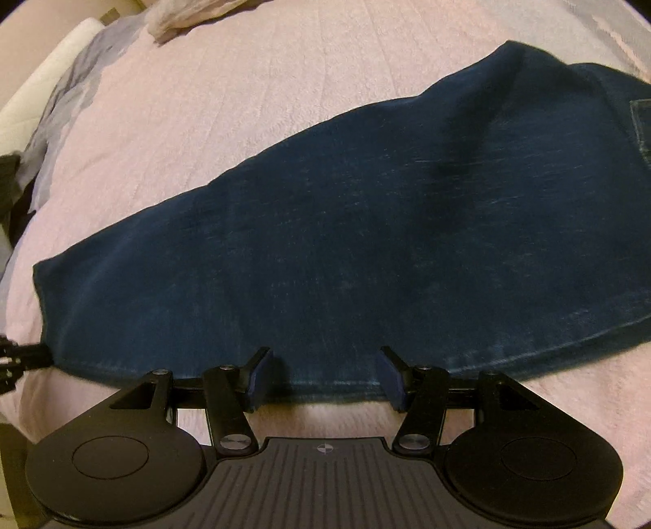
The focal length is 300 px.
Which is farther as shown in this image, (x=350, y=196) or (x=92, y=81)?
(x=92, y=81)

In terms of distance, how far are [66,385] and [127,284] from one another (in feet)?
0.331

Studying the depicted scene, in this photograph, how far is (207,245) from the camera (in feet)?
0.573

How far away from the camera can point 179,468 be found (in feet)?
0.154

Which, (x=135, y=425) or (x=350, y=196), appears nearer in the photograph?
(x=135, y=425)

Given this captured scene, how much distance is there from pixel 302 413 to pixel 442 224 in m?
0.109

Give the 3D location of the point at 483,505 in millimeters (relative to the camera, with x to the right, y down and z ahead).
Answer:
(30, 41, 36)

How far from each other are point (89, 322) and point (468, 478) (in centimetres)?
25.3

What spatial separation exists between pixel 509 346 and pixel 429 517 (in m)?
0.095

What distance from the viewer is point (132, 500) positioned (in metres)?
0.035

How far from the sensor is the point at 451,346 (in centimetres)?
10.9

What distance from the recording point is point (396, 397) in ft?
0.281

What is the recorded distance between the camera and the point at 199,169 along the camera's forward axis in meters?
0.218

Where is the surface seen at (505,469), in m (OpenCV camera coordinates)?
(0.039, 0.039, 0.042)

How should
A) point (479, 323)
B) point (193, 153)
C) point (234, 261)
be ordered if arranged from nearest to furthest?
point (479, 323), point (234, 261), point (193, 153)

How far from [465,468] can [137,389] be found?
0.286ft

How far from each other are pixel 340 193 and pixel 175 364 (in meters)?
0.131

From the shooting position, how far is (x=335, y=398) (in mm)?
115

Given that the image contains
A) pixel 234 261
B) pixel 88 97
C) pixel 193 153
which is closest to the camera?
pixel 234 261

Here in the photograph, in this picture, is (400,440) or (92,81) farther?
(92,81)

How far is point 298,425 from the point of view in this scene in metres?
0.116

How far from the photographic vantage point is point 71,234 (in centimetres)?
26.7

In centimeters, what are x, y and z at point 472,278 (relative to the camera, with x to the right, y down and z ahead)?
(7.2, 0.0, 12.5)
